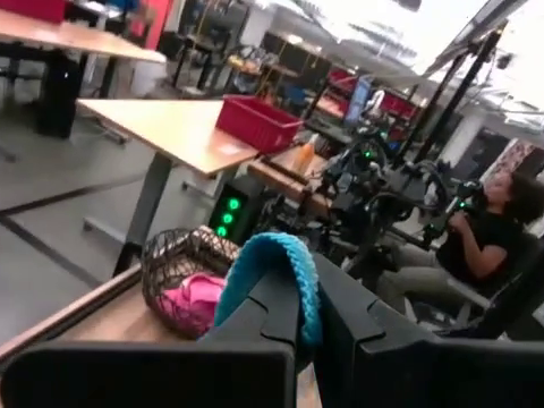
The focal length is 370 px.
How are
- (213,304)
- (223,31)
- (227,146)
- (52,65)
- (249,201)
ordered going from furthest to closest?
1. (223,31)
2. (52,65)
3. (249,201)
4. (227,146)
5. (213,304)

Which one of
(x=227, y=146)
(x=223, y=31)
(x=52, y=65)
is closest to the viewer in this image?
(x=227, y=146)

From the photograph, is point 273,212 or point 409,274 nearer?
point 409,274

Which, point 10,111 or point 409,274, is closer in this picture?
point 409,274

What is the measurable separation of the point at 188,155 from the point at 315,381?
120.2cm

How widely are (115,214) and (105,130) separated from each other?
1.487m

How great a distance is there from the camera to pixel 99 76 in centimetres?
374.8

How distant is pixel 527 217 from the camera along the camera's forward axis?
211.6 cm

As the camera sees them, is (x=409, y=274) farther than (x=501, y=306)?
Yes

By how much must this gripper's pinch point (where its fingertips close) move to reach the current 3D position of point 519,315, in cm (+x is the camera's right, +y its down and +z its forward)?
(49.7, 20.9, 63.4)

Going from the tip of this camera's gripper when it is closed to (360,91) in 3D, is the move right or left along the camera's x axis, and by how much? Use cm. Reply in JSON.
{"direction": "right", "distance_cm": 76.3}

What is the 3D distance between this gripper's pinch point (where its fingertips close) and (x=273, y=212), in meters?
2.923

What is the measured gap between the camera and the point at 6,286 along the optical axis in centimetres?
168.2

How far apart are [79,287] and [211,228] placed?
39.15 inches

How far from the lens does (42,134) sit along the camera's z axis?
3115 mm

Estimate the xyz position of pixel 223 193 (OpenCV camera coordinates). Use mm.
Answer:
(-339, -75, 2582)

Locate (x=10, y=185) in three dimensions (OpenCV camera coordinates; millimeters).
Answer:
(-1686, -121, 2342)

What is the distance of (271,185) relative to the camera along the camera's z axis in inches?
77.89

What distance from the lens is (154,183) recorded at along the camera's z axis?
2001 mm

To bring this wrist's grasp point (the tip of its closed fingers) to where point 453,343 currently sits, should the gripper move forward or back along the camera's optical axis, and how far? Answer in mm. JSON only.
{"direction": "back", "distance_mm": 71}

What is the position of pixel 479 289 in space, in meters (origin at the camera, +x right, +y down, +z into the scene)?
(1.196, 0.492, 2.096)

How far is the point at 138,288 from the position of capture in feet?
2.676

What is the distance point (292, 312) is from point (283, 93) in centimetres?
563.0

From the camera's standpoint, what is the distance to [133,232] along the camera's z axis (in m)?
2.123

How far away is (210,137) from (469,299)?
5.587 feet

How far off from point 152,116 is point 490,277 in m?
2.098

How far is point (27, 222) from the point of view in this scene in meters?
2.114
